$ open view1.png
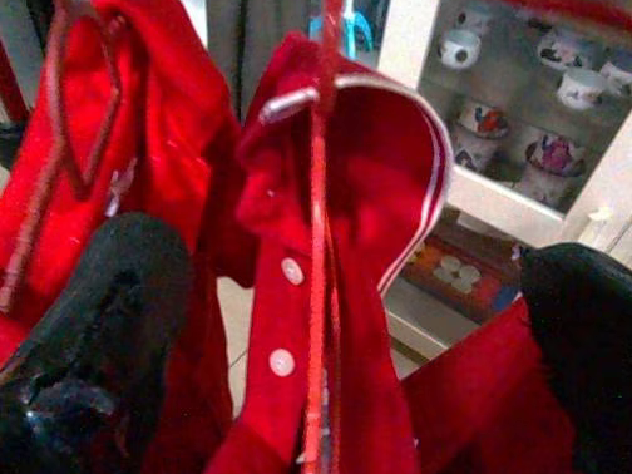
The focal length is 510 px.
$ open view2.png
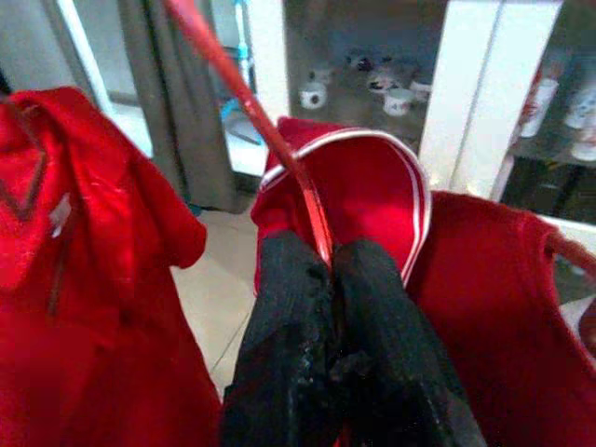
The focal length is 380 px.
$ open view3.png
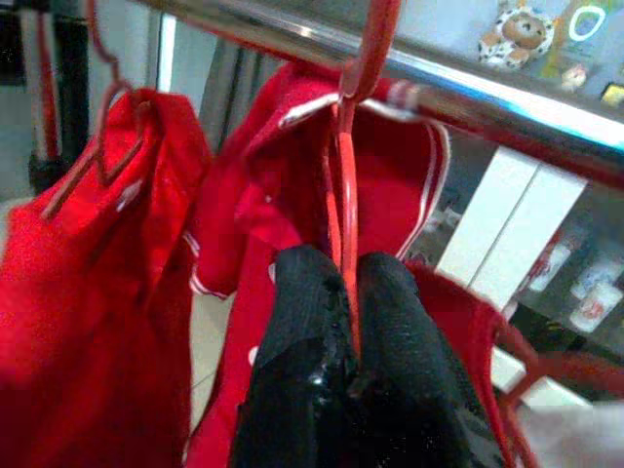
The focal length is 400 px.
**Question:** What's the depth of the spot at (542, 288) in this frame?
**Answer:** 672 millimetres

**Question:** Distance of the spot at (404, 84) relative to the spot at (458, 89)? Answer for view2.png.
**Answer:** 211 millimetres

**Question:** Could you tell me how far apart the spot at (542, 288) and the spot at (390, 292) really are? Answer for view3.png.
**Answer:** 714 millimetres

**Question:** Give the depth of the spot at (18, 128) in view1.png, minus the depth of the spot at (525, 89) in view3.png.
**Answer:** 193 millimetres

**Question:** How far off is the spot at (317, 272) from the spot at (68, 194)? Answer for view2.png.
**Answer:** 279 millimetres

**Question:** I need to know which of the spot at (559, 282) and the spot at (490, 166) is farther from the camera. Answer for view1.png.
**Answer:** the spot at (490, 166)

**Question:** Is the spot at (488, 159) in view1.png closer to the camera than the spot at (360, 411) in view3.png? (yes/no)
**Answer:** no

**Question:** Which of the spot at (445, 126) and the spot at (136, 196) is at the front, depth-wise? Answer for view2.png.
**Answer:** the spot at (136, 196)

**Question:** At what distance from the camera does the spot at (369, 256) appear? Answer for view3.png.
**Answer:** 87 millimetres

